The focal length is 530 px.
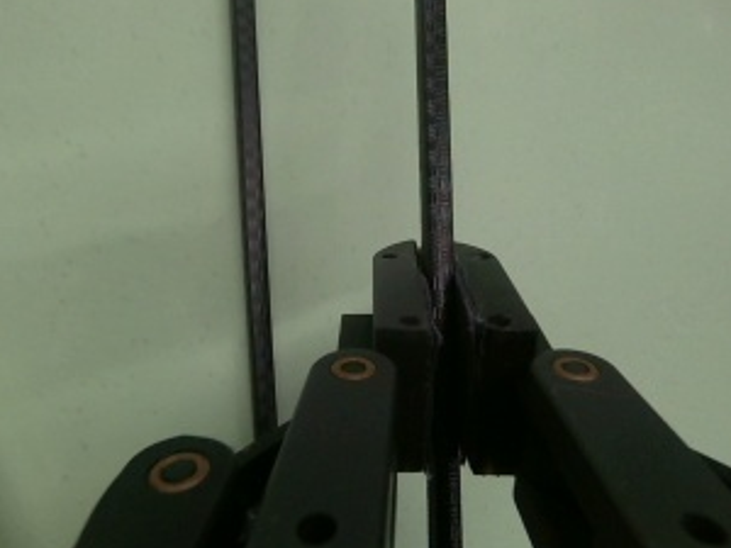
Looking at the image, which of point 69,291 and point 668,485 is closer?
point 668,485

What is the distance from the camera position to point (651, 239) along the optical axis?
190mm

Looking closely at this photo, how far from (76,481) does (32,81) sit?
0.081 meters

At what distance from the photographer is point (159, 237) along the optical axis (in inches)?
4.56

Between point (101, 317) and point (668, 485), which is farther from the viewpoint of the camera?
point (101, 317)

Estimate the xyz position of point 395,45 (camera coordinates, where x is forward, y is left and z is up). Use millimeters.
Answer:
(155, -9, 67)

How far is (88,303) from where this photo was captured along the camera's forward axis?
10.8 centimetres

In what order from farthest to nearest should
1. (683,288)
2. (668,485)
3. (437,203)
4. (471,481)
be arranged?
(683,288) → (471,481) → (437,203) → (668,485)

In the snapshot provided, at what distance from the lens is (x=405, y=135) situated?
150 millimetres

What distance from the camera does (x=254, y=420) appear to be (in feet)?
0.384

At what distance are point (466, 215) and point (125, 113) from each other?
0.302 feet

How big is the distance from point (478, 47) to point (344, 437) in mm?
147

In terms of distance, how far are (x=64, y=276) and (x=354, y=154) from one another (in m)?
0.075

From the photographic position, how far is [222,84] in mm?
129

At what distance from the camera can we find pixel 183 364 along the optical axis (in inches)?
4.45

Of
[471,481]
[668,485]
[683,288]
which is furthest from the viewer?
[683,288]

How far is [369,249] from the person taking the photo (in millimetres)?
138

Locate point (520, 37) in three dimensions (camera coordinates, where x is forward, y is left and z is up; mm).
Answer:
(180, -53, 81)

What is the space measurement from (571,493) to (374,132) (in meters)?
0.107

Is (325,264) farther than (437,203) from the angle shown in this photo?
Yes

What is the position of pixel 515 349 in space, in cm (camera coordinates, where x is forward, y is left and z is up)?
(7.8, -2.2, -1.1)

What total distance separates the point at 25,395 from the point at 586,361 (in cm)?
9.9

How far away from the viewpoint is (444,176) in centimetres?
9.4
